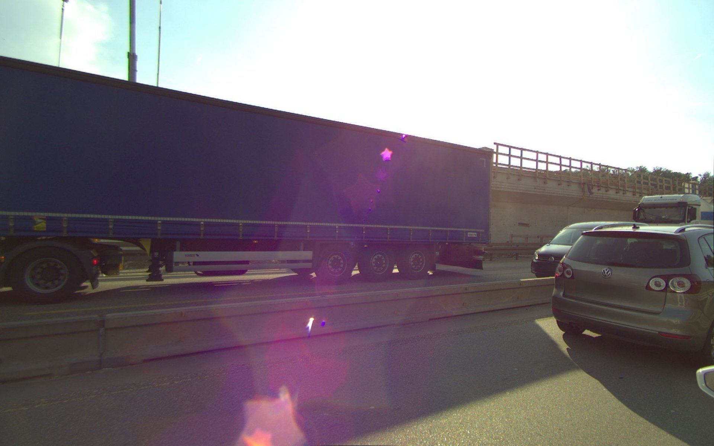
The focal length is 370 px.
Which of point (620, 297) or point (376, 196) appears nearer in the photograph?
point (620, 297)

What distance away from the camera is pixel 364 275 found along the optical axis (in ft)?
35.4

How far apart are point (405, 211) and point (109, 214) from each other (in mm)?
6937

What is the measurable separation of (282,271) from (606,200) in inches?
1161

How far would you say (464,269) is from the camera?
1288cm

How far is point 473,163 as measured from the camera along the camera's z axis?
11690mm

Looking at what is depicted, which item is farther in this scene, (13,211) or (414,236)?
(414,236)

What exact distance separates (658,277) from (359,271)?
817cm

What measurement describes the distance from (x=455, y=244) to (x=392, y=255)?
94.2 inches

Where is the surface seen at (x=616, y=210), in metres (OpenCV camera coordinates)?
(22.34, -1.24, 31.93)

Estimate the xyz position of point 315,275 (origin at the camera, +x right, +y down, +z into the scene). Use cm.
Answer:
(-124, 135, 1025)

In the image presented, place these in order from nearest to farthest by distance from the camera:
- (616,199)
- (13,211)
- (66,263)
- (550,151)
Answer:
(13,211) → (66,263) → (550,151) → (616,199)

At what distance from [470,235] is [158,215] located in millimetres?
8772

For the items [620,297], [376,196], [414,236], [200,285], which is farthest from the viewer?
[414,236]

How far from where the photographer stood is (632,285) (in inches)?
149

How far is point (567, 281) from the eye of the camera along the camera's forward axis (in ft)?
14.0

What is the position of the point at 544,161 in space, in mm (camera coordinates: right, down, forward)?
(12473, -4146, 24769)

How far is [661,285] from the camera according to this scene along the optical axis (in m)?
3.70

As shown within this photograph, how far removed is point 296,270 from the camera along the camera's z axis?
37.6 feet

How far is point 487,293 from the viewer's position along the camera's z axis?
6.82 meters

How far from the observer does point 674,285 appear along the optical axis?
12.0ft

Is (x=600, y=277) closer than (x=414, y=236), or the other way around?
(x=600, y=277)

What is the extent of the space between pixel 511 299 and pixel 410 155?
16.1 feet
